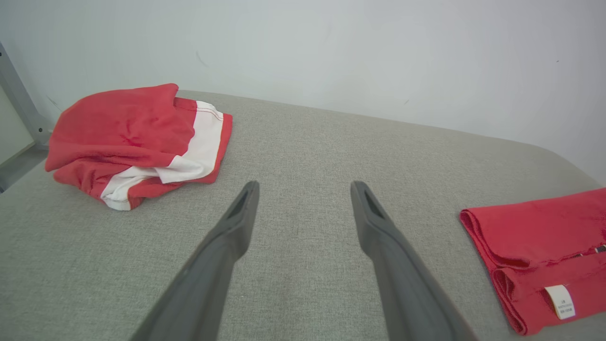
the point at 129,298 depth value:
168 millimeters
camera depth of the point at 151,156:
213 millimeters
the point at 357,293 distance from lens:
196 millimeters
the point at 538,58 to the point at 489,170 depth separation:
198 millimeters
lens-to-point at 265,53 distance:
562 millimeters
the point at 103,103 camera distance:
230 millimeters
